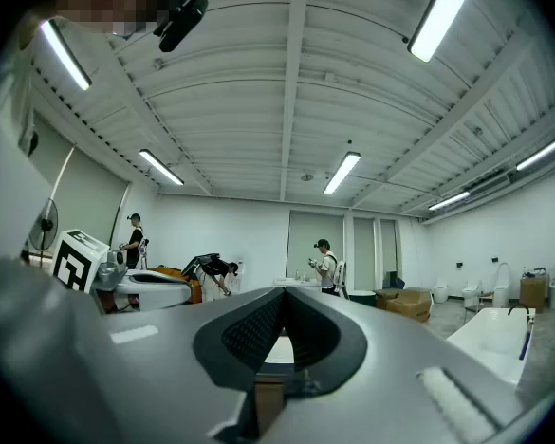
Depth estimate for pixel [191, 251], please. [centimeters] The depth is 345.6 cm.
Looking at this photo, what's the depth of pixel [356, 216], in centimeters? It's 371.2 cm away.
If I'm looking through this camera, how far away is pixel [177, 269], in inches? Roughly 126.9 in.
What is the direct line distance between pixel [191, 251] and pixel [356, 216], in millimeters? Looks like 4586 mm.
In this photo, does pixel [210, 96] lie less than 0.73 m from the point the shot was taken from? no
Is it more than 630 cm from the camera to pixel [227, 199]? no
